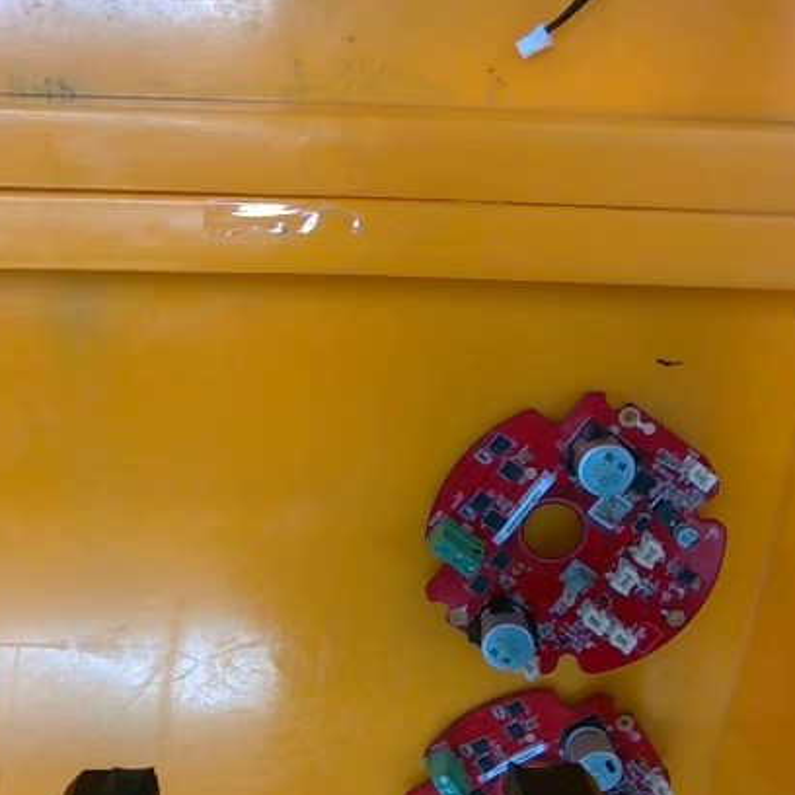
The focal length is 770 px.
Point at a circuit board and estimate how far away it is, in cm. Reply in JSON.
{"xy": [643, 554], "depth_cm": 23.9}
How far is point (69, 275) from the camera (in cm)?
21.8
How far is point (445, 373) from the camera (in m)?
0.231
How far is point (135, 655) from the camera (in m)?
0.264
